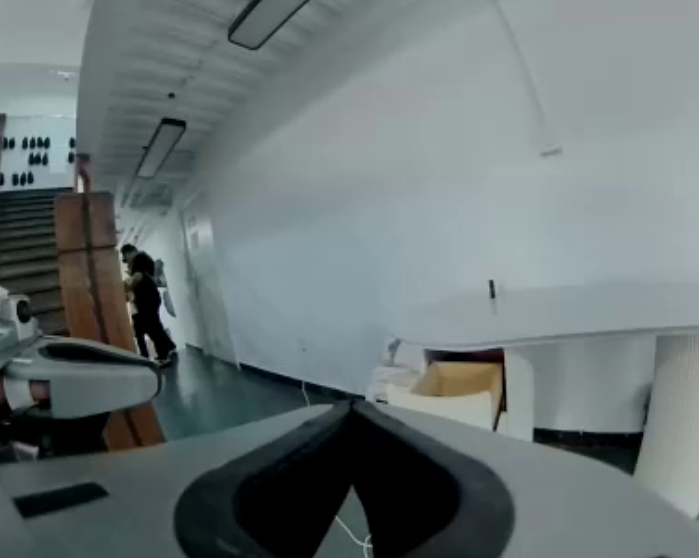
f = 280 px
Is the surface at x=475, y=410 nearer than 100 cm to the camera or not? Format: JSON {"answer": true}
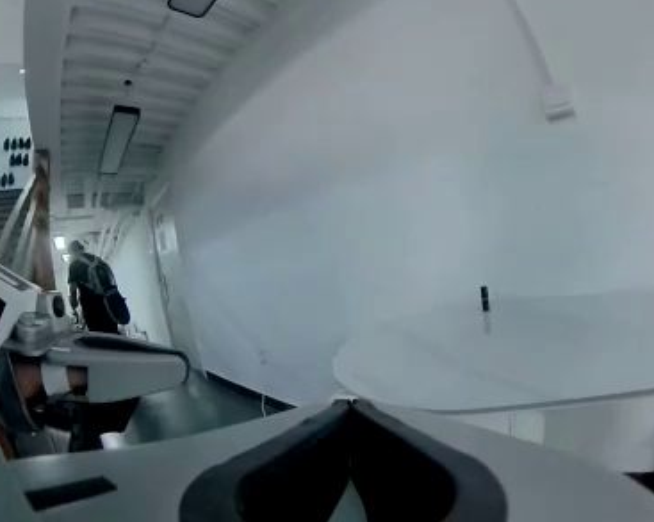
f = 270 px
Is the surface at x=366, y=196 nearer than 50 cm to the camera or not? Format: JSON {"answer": false}
